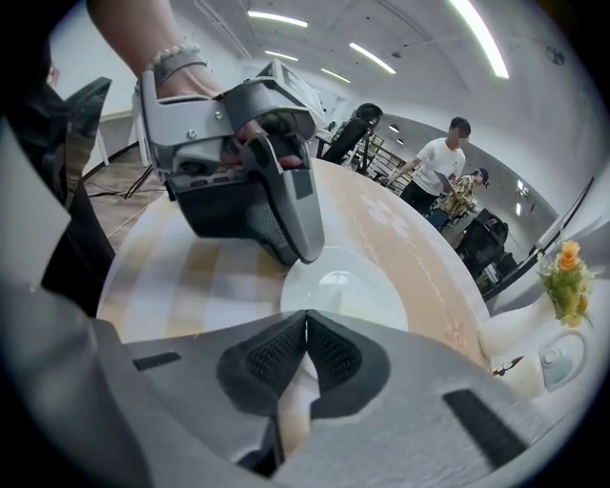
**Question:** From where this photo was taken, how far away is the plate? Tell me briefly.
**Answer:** The plate sits about 6.1 in away.

